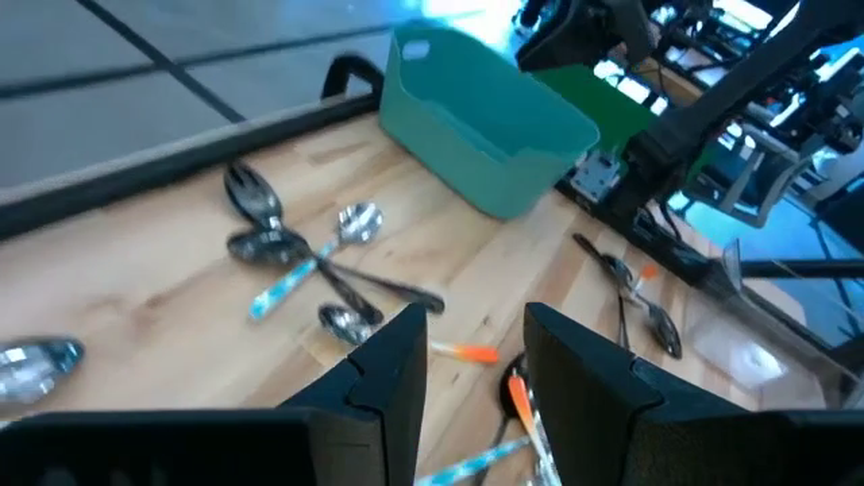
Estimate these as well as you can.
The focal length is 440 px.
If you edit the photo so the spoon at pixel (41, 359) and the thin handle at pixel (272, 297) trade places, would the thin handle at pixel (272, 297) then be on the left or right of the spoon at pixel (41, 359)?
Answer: left
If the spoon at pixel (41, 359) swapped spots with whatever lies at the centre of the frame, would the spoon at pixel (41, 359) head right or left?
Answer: right
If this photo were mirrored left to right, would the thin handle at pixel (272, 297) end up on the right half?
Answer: yes
